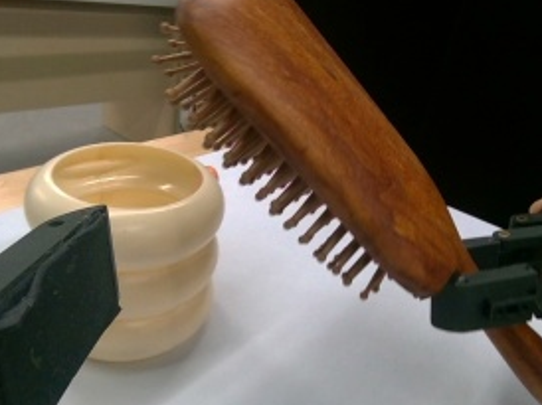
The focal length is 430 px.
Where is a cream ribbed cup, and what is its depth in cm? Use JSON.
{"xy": [157, 188], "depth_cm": 26.6}
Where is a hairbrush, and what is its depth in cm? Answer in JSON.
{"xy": [268, 89], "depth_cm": 12.9}
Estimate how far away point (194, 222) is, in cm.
21.9
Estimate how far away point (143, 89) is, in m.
1.712
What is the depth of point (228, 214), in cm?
40.6
